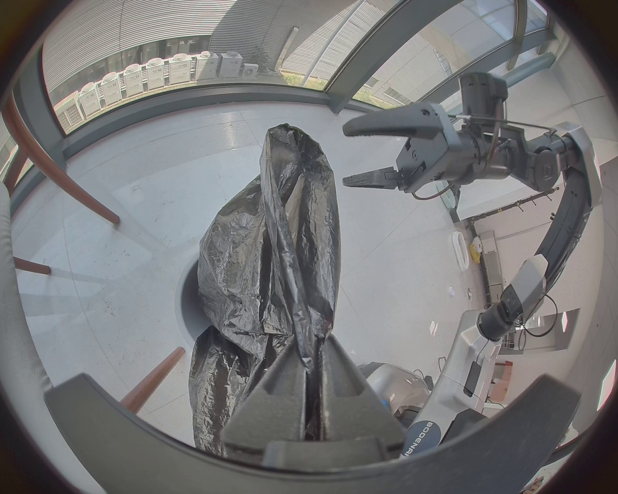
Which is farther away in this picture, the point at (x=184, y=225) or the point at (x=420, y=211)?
My answer is the point at (x=420, y=211).
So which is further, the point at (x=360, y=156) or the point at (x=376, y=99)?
The point at (x=376, y=99) is farther.
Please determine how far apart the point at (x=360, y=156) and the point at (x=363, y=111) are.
Somewhere around 26.6 inches.
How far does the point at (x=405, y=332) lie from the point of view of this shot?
It's about 30.9 inches away.
